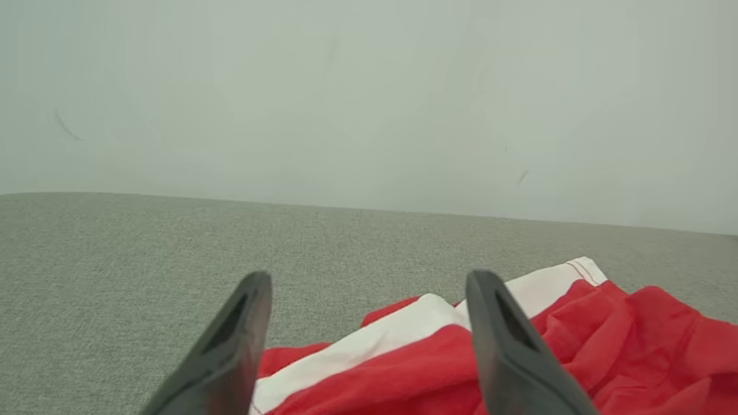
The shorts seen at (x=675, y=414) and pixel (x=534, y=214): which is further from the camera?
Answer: Pixel (x=534, y=214)
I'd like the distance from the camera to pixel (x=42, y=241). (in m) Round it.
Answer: 0.33 meters
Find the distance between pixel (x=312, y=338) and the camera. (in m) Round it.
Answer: 0.25 meters
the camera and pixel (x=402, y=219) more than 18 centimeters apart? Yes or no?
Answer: Yes
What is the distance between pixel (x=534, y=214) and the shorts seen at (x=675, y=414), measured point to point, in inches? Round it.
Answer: 18 inches
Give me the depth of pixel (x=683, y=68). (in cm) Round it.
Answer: 58 centimeters
